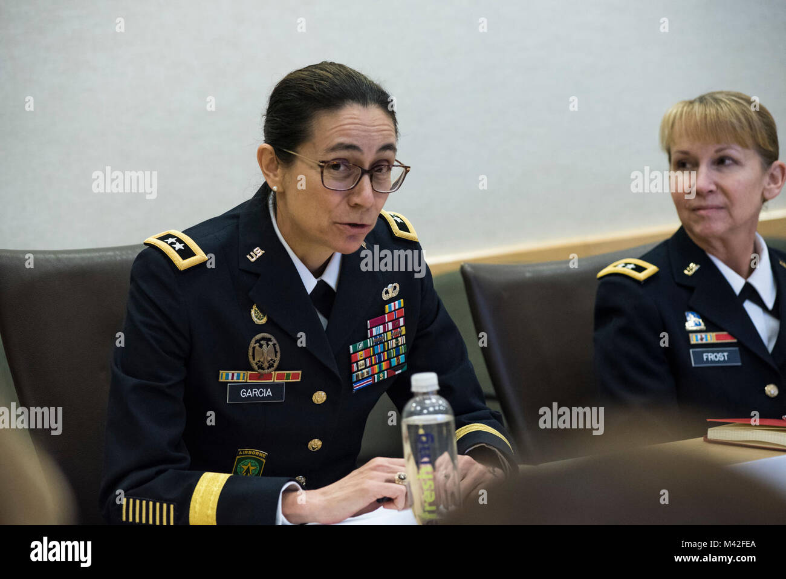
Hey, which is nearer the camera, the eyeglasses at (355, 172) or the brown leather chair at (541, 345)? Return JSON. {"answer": "eyeglasses"}
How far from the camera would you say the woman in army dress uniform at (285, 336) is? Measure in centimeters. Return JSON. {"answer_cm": 135.7}
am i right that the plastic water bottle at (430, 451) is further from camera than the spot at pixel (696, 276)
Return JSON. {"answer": false}
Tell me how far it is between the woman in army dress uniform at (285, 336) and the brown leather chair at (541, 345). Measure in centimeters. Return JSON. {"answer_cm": 56.2}
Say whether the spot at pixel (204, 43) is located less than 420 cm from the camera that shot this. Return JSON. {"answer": true}
